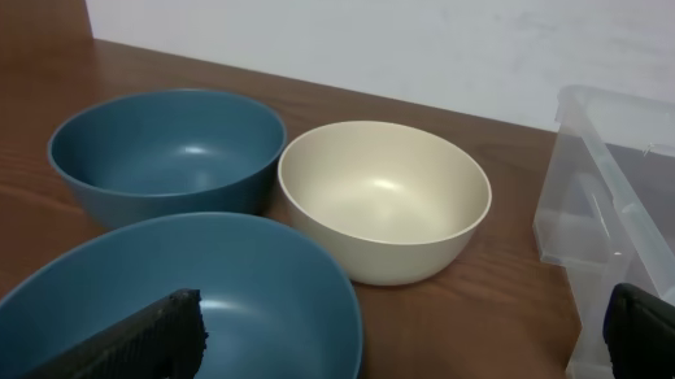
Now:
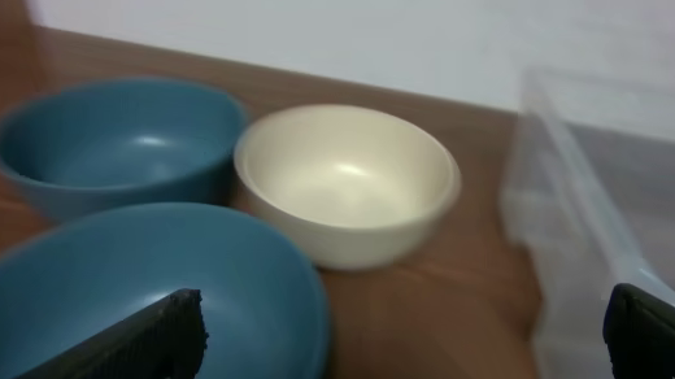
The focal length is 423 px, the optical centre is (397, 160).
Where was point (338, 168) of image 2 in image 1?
[372, 182]
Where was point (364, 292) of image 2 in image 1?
[395, 307]
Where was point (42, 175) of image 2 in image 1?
[93, 180]
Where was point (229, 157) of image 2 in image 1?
[272, 168]
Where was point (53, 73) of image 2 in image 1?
[109, 85]
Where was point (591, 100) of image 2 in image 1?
[632, 121]
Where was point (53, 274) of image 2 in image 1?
[105, 275]
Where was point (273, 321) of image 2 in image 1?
[306, 331]
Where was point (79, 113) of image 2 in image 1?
[132, 123]
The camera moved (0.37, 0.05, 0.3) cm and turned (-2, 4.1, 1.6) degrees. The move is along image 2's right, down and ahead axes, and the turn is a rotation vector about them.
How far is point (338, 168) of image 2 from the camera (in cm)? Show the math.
Match in image 1: (372, 182)
Lens distortion: small
Corrected for the turn = (372, 182) rotated by (2, -4.1, -1.6) degrees = (342, 168)
Disparity in x = 342 - 338 = 4 px, too small to triangulate
Depth ≈ 40.9 cm
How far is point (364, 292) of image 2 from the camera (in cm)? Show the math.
Match in image 1: (395, 307)
Lens distortion: small
Corrected for the turn = (395, 307) rotated by (2, -4.1, -1.6) degrees = (369, 291)
Disparity in x = 369 - 364 = 5 px, too small to triangulate
Depth ≈ 30.4 cm
